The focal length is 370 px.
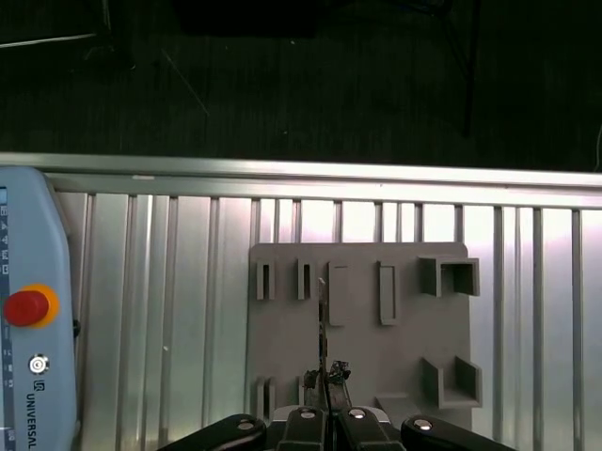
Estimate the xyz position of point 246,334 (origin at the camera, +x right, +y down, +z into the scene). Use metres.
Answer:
(-0.051, 0.100, 0.352)

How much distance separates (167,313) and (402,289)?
22.3 centimetres

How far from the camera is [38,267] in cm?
31.6

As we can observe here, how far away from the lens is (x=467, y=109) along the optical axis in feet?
3.911

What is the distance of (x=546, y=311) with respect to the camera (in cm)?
36.0

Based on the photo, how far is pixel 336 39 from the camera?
1211 millimetres

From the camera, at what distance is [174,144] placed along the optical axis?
1.171m

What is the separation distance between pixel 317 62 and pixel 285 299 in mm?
1052

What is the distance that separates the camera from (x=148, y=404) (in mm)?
347

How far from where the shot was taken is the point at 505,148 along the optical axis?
3.936ft

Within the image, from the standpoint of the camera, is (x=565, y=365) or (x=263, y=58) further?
(x=263, y=58)

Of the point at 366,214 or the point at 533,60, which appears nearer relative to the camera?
the point at 366,214

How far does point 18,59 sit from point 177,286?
1288 millimetres

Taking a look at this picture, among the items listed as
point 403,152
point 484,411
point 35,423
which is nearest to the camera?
point 35,423

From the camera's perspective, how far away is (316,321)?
34.8cm

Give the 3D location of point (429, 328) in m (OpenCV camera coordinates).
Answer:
(0.121, 0.094, 0.351)

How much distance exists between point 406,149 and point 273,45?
1.805 feet

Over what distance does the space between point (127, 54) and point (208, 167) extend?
42.56 inches

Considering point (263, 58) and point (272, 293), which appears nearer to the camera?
point (272, 293)

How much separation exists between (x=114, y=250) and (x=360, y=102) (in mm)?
1018

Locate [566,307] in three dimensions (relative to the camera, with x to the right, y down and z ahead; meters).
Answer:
(0.260, 0.077, 0.360)

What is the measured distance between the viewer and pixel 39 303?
30.0 centimetres

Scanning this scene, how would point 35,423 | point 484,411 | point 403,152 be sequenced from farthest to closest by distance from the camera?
point 403,152 > point 484,411 > point 35,423
